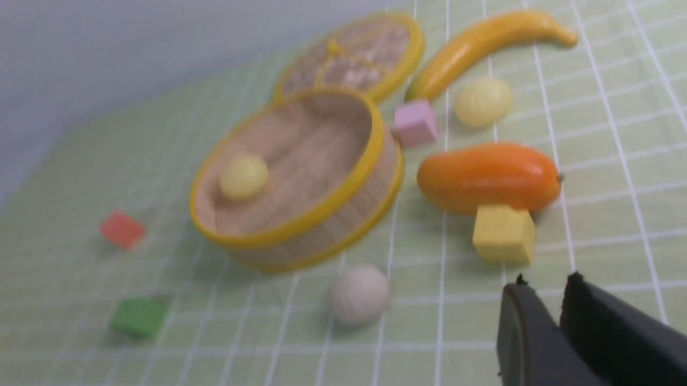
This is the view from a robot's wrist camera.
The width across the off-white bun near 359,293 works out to 48mm.
